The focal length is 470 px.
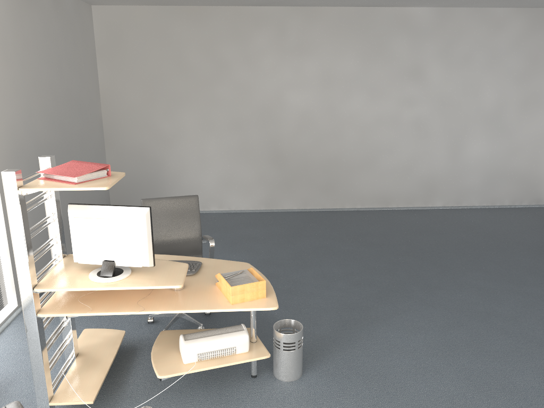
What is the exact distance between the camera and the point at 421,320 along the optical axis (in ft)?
13.4

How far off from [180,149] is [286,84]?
6.04 ft

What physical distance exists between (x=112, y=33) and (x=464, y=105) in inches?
207

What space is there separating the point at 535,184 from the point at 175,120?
5.73 metres

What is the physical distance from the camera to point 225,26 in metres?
6.64

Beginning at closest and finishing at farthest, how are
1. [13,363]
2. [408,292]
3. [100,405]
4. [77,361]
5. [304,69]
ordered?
[100,405]
[77,361]
[13,363]
[408,292]
[304,69]

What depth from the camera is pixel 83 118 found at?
6.07 m

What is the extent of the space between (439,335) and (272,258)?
7.09ft

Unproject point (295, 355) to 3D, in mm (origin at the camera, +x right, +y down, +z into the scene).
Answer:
(158, 1039, 3228)

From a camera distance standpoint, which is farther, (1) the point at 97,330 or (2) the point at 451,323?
(2) the point at 451,323

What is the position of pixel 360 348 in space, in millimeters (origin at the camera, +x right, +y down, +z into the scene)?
(688, 1126, 3665)

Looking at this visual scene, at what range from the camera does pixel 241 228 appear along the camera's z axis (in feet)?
21.6

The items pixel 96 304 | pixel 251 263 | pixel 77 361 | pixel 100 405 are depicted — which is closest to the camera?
pixel 96 304

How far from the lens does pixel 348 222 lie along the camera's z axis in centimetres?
682

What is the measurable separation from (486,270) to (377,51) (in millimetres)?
3496

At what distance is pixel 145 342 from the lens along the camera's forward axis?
12.3 ft

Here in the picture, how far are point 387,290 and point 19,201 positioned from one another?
3386 mm

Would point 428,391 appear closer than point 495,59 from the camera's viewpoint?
Yes

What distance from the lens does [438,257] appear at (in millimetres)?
5486

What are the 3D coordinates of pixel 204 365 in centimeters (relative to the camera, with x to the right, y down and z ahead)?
(-43, 102, 298)

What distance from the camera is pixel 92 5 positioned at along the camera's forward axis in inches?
254

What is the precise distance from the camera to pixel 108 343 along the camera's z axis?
11.5 feet

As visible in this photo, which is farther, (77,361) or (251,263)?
(251,263)
